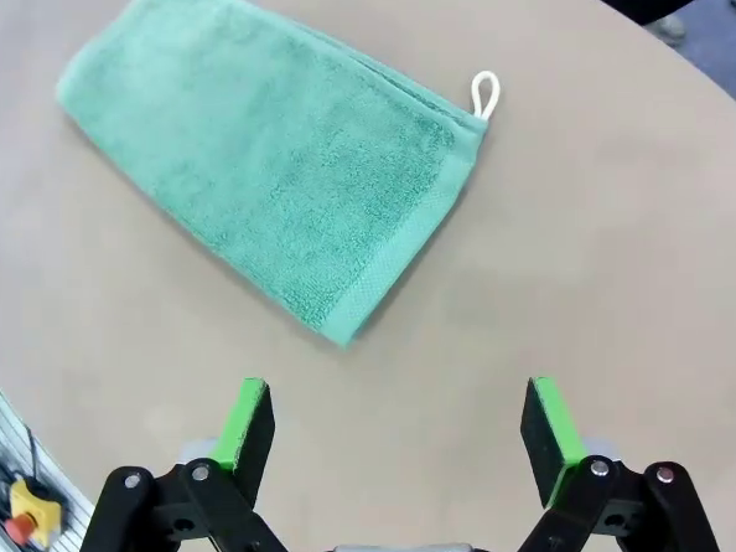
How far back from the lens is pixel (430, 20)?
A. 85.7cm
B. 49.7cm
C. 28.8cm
C
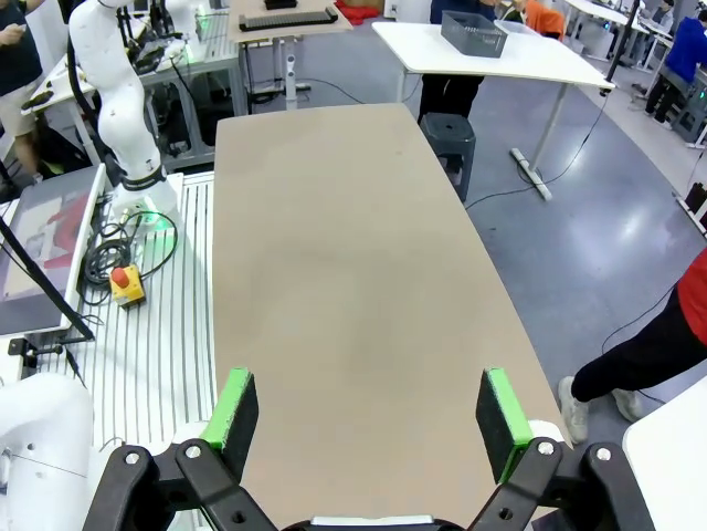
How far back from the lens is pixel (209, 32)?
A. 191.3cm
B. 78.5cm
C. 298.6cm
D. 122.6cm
A
